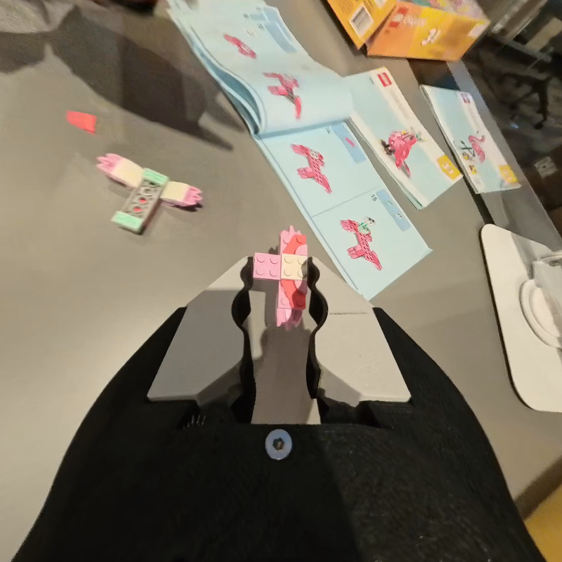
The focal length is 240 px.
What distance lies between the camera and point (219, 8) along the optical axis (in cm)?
27.2

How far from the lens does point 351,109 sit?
270mm

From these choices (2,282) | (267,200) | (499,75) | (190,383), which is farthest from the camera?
(499,75)

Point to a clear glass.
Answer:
[547,304]

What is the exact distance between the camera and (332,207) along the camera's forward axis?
0.792 ft

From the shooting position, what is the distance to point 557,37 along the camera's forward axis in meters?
2.587

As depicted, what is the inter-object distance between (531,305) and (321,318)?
0.348m

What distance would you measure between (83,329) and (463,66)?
28.78 inches

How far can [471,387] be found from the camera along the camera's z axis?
232 mm

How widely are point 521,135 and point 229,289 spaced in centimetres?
355.9

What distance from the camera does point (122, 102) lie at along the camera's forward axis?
0.199 m

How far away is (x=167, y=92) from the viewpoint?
0.710ft

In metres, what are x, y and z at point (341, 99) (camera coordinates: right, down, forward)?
(0.066, -0.199, 0.258)

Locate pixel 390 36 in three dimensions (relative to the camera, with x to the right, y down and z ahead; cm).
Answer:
(15.6, -34.7, 33.5)

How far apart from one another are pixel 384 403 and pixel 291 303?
82mm

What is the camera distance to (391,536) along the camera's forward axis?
3.9 centimetres

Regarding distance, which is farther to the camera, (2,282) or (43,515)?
(2,282)

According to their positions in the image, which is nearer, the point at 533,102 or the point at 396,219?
the point at 396,219
